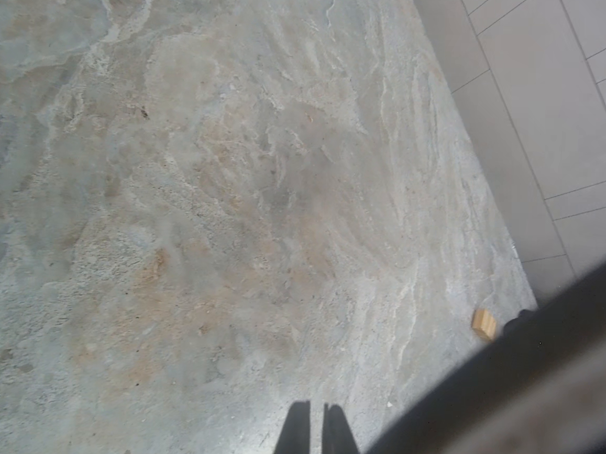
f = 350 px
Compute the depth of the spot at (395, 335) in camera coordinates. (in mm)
Approximately 399 mm.
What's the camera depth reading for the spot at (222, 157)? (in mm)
Depth: 327 mm.
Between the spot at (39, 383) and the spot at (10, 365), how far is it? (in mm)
Best guess: 19 mm.
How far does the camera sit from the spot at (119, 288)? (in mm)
The depth is 257 mm.
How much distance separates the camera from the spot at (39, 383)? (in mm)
I'd estimate 222 mm.
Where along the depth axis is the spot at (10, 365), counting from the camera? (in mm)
I'd estimate 217 mm.
